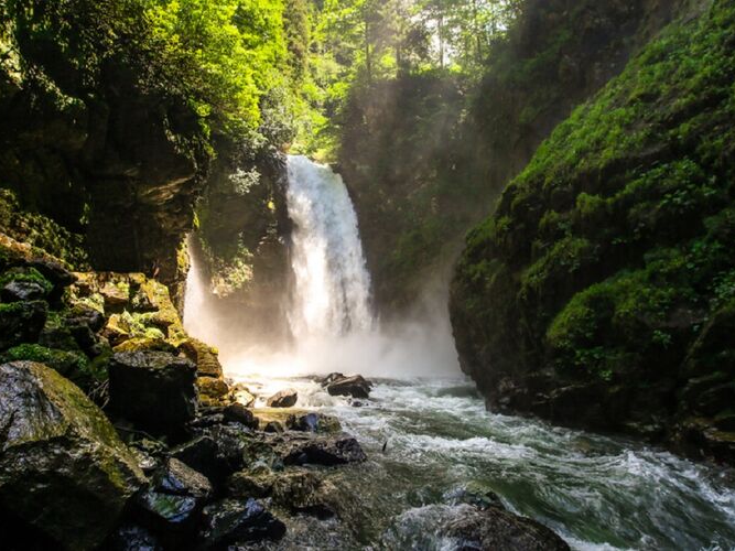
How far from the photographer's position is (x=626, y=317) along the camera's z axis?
32.4 feet

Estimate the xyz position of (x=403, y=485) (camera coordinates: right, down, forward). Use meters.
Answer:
(0.55, 3.30, 7.33)

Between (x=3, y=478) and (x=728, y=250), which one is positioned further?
(x=728, y=250)

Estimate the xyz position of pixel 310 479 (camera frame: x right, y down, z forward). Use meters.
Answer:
(-0.84, 2.95, 6.60)

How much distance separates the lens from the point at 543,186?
1325cm

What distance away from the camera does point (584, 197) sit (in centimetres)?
1182

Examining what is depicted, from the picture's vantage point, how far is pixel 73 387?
200 inches

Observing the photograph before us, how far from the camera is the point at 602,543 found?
5981mm

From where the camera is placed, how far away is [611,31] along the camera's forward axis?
1776cm

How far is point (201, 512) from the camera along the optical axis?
5110 mm

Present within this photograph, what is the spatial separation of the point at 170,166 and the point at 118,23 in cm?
392

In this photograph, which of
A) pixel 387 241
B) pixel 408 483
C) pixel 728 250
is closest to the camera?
pixel 408 483

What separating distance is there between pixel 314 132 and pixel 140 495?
29.6 metres

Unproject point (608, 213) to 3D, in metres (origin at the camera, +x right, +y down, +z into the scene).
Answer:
(5.55, -1.44, 11.26)

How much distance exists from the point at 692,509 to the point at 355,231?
2289 centimetres

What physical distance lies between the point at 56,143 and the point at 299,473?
9539 mm

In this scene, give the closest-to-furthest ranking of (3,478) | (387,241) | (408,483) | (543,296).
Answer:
(3,478), (408,483), (543,296), (387,241)

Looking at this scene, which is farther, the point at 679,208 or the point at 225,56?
the point at 225,56

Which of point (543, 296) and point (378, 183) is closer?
point (543, 296)

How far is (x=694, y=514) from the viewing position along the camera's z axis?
6.72m

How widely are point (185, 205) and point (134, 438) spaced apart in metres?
10.8

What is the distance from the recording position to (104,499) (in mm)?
4230

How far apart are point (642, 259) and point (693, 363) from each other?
8.77 feet
